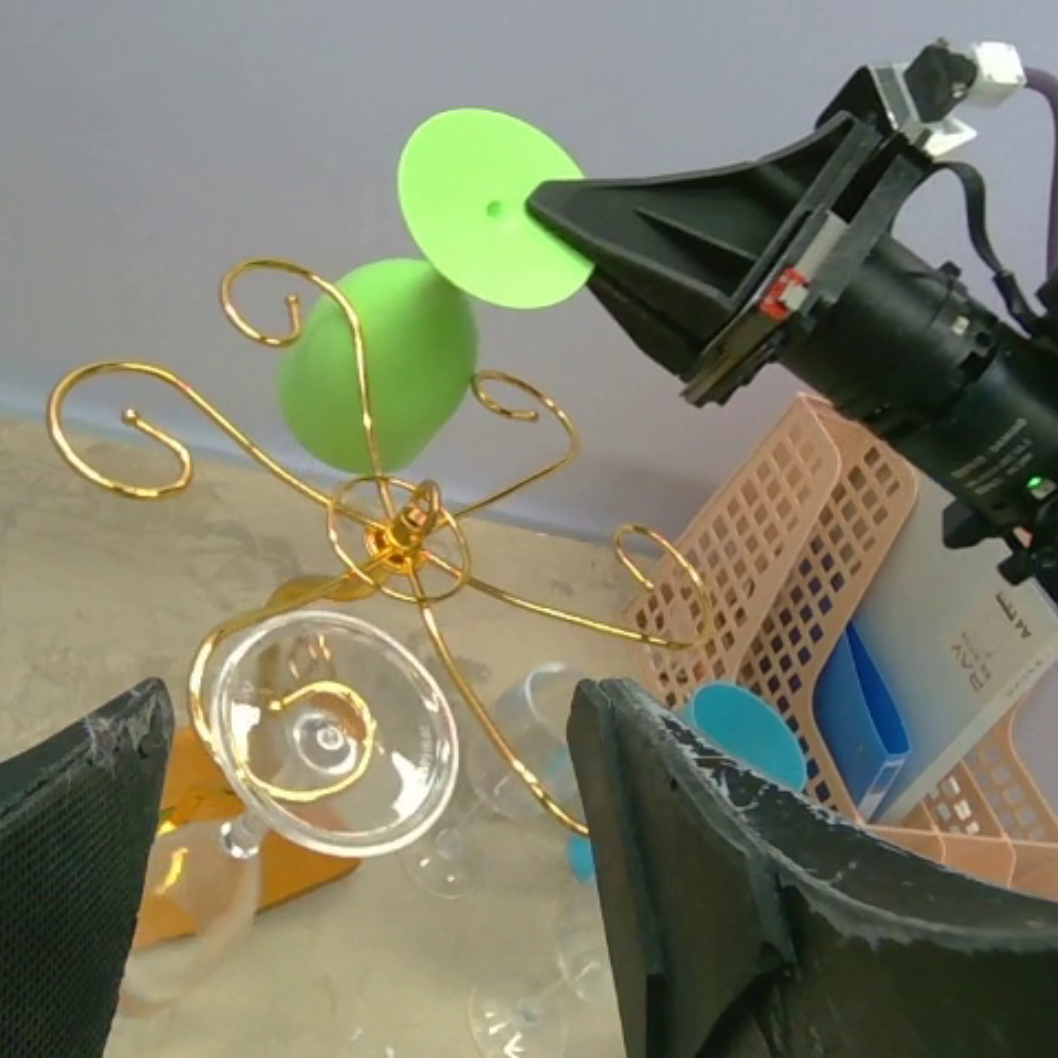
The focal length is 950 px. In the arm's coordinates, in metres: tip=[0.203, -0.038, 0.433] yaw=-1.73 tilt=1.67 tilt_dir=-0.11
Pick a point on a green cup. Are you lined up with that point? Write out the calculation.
Green cup: pixel (406, 303)
Going straight down, the gripper lands: below the image
Gap right in the image ≈ 0.017 m
Gap up in the image ≈ 0.242 m
Image right, in the arm's axes = (cos(yaw), sin(yaw)) = (cos(-1.73), sin(-1.73)) = (-0.159, -0.987)
Image up, in the arm's axes = (-sin(yaw), cos(yaw)) = (0.987, -0.159)
Move = gap right × image right + gap up × image up = 0.017 × (-0.159, -0.987) + 0.242 × (0.987, -0.159) = (0.236, -0.055) m
New position = tip + move = (0.203, -0.038) + (0.236, -0.055) = (0.439, -0.093) m
Length of the move = √(0.236² + (-0.055)²) = 0.242 m
Lined up (within 0.02 m)? 0.242 ≥ 0.02, so no
